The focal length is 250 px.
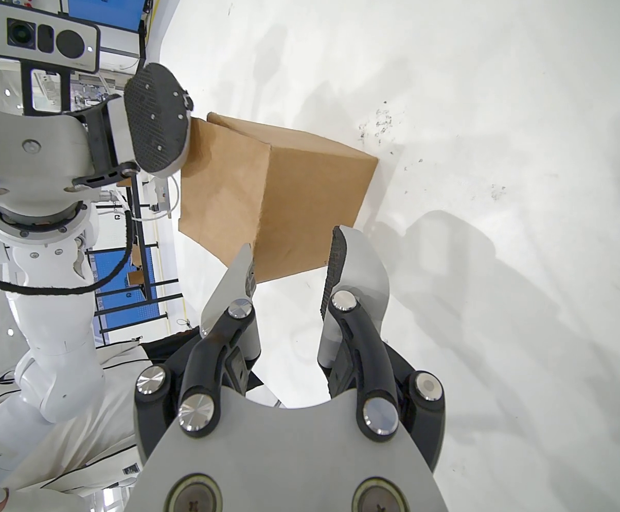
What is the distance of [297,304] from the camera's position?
0.243 meters

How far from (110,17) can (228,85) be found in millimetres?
3983

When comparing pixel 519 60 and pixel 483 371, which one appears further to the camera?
pixel 483 371

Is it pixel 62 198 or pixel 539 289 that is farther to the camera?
pixel 62 198

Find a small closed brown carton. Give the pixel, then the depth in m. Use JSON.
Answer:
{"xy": [293, 195], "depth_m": 0.124}

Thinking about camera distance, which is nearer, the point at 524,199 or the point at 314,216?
the point at 524,199

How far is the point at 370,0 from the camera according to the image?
133mm

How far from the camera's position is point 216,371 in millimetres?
69

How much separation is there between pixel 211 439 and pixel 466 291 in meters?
0.125

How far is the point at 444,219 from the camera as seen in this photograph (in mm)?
128

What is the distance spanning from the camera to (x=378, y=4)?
0.130 meters

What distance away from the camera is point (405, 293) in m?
0.153

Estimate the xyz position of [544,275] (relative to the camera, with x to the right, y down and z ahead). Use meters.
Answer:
(0.097, 0.009, 0.101)

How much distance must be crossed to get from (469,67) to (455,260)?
0.092 meters

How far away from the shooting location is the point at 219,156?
124mm

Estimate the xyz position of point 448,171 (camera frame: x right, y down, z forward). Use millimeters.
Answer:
(69, -42, 122)

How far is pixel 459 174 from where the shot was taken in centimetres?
11.9

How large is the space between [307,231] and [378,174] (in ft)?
0.190
